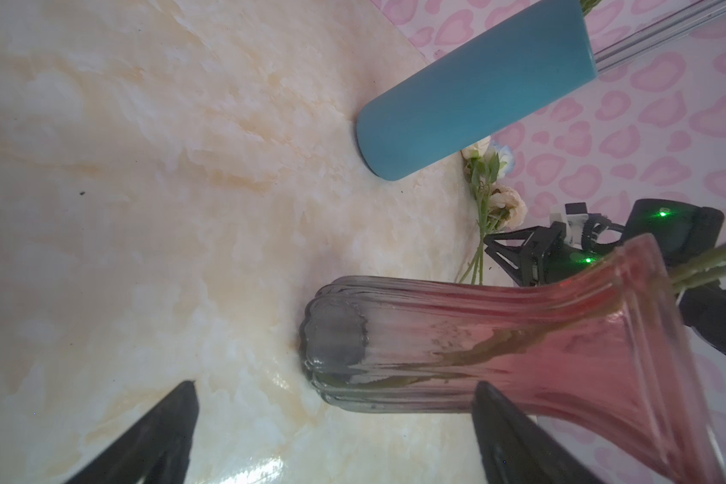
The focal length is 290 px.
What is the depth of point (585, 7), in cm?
22.4
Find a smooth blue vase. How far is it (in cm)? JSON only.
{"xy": [530, 60], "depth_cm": 23.2}
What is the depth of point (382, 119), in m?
0.327
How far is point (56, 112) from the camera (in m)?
0.167
